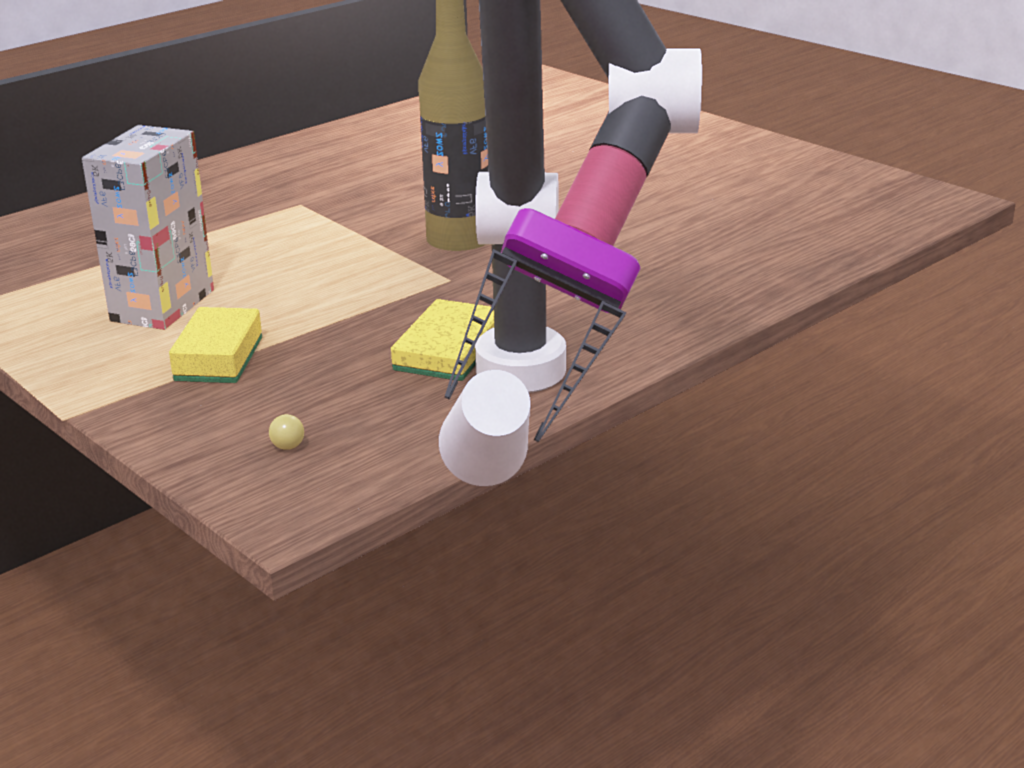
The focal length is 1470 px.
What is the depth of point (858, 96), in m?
4.046
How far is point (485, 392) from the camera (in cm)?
101.3
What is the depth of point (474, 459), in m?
1.054
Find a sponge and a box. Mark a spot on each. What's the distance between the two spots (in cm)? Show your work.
Sponge: pixel (439, 340), depth ≈ 141.2 cm
Box: pixel (149, 225), depth ≈ 144.3 cm
Gap across the image ≈ 30.8 cm
Depth gap = 144.3 − 141.2 = 3.1 cm
Straight-line distance = √(gap across the image² + depth gap²) = √(30.8² + 3.1²) = 31.0 cm
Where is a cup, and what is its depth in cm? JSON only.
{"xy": [487, 429], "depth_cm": 100.5}
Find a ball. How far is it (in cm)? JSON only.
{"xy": [286, 432], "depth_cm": 127.1}
